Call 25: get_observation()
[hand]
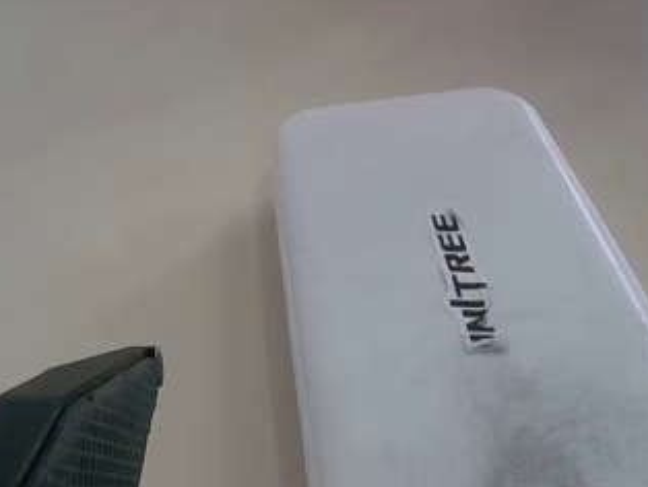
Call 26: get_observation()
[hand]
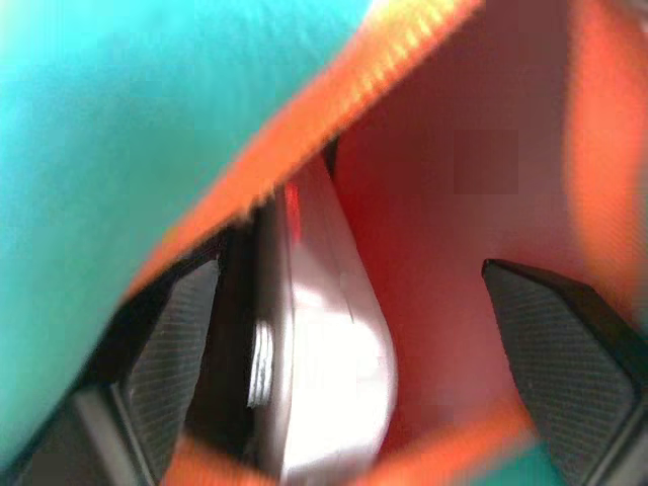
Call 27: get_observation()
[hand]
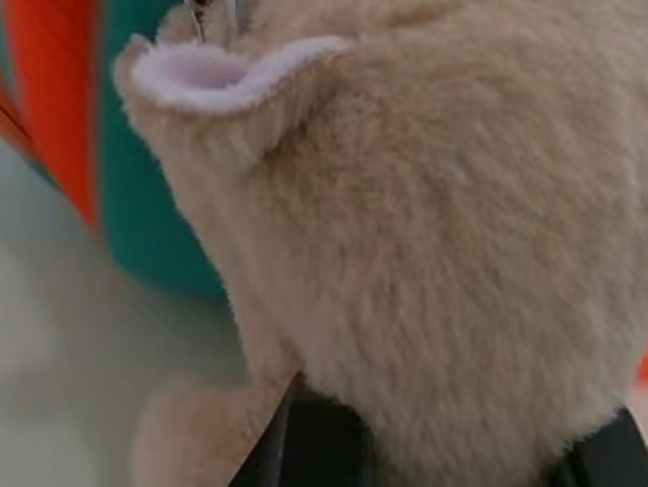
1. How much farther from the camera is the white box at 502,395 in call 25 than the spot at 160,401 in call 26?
8.0 cm.
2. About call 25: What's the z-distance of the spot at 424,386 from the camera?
14.9 cm.
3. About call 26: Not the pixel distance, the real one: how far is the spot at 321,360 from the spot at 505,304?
4.4 cm.
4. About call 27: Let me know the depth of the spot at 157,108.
7.6 cm.
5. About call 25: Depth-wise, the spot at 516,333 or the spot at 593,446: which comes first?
The spot at 593,446.
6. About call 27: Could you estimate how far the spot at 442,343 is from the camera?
6.9 cm.
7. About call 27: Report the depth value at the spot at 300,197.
7.4 cm.
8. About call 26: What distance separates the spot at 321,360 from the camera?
9.2 cm.
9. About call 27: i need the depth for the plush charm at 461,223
6.9 cm.
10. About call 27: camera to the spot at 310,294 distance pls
7.3 cm.
